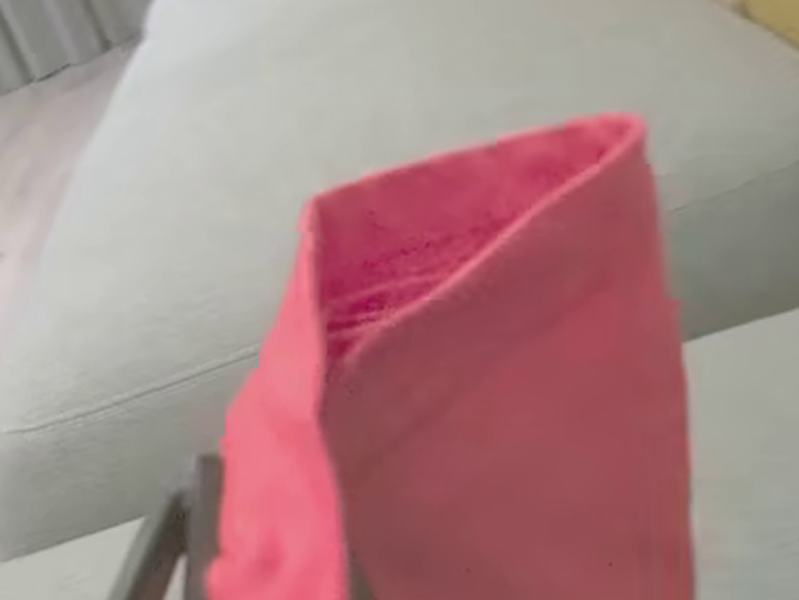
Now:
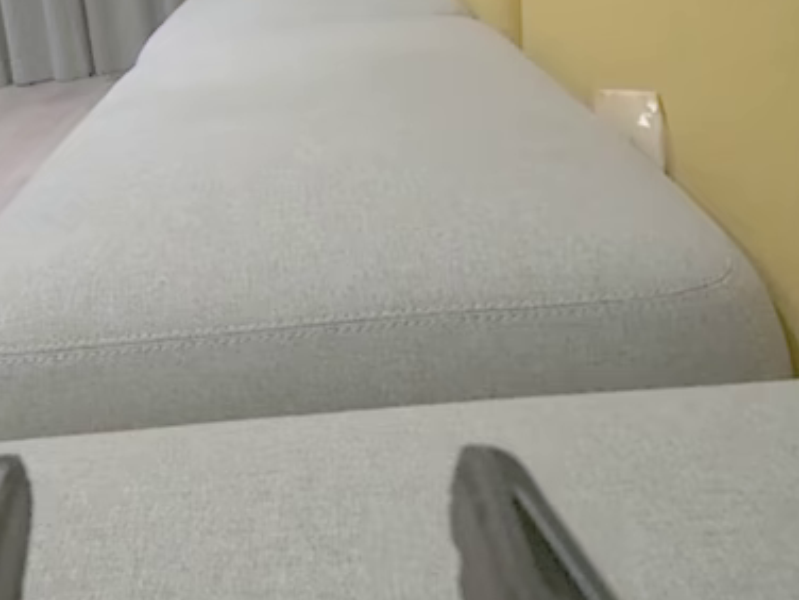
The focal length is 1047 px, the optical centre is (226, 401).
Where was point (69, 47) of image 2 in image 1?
[77, 27]
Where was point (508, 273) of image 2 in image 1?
hidden
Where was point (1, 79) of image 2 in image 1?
[20, 78]
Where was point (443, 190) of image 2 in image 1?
[498, 109]
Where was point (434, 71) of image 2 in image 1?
out of view
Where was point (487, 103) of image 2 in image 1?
out of view
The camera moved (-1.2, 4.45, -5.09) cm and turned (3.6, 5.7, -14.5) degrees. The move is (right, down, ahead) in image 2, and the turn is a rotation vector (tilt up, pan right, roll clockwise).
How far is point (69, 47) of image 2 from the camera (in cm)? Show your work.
In image 1: (77, 27)
Lens distortion: small
Without the rotation = (77, 27) rotated by (-3.6, -5.7, 14.5) degrees = (65, 56)
Shift in y = 56 − 47 = 9 px, too small to triangulate
Estimated depth ≈ 377.7 cm
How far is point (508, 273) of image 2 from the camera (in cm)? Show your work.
In image 1: hidden, so can't triangulate
Estimated depth ≈ 61.7 cm
